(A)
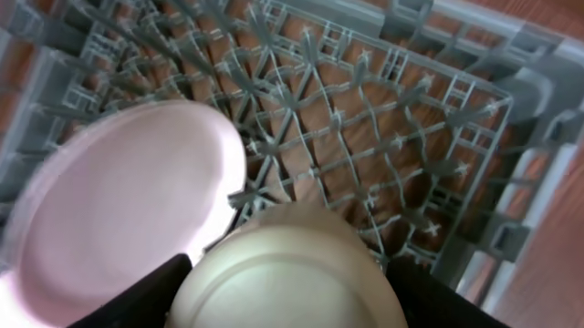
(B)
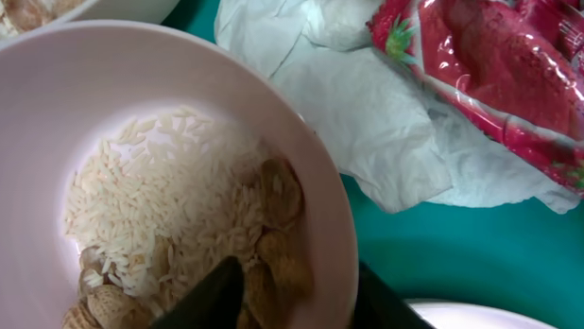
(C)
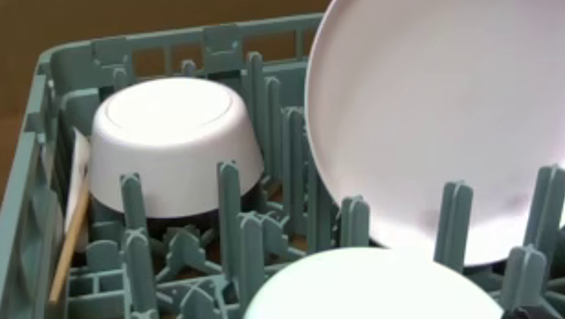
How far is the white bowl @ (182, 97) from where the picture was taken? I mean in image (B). The white bowl @ (182, 97) sits about 0.103 m away.
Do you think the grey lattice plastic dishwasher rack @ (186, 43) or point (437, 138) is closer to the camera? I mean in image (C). Point (437, 138), by the look of it.
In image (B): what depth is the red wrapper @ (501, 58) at That's 0.074 m.
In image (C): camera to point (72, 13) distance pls 0.549 m.
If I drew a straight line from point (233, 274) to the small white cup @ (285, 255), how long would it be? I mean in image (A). 0.012 m
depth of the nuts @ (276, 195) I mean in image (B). The camera is 0.104 m from the nuts @ (276, 195).
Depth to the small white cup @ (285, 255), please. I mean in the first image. It's roughly 0.066 m from the lens.
